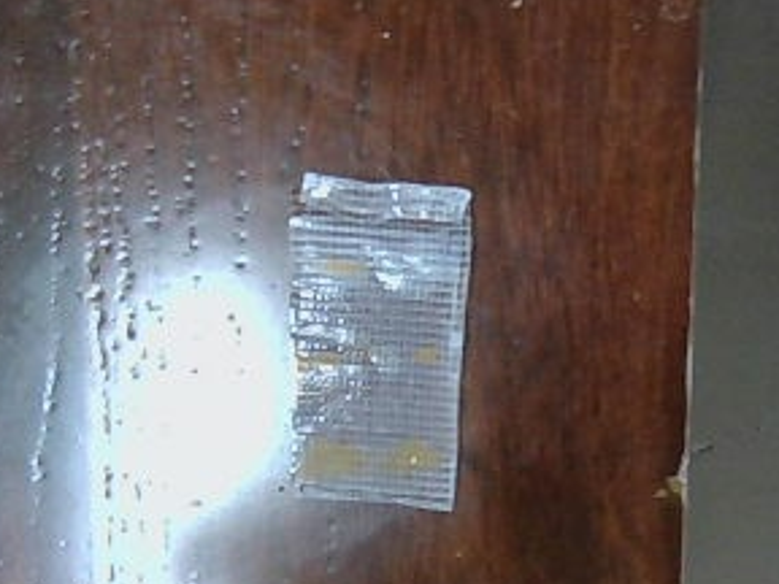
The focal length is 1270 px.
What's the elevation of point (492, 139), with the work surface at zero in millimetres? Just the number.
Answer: 0
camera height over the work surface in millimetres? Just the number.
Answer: 236
